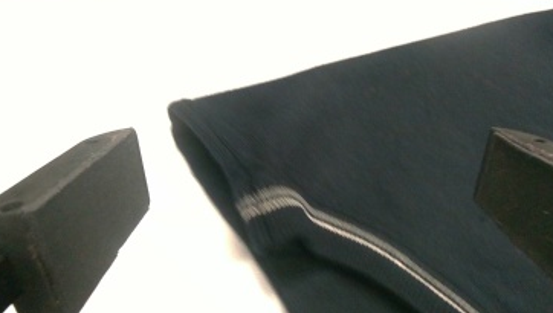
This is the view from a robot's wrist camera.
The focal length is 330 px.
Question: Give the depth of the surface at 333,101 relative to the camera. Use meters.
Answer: 0.231 m

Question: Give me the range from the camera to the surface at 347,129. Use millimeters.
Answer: 219 mm

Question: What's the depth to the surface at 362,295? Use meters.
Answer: 0.152 m

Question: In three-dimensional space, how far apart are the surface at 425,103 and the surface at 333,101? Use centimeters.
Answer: 7.8 cm

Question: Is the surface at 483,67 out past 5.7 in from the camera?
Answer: Yes

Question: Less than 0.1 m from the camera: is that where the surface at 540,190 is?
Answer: Yes

